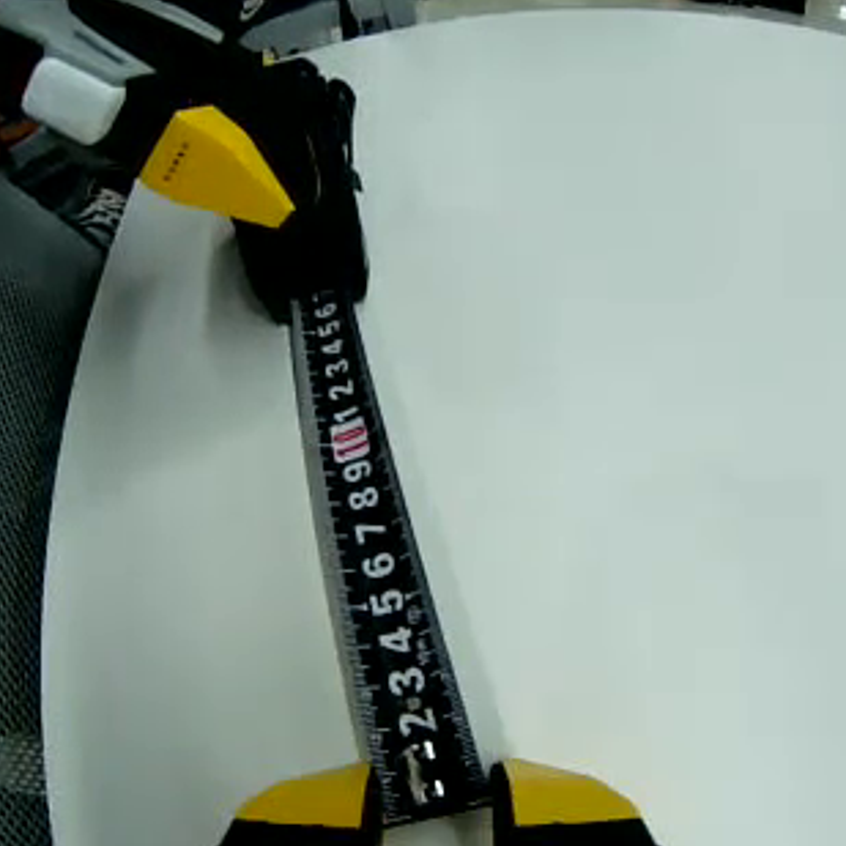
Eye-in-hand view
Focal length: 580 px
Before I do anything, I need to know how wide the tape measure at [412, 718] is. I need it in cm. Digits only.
2.3
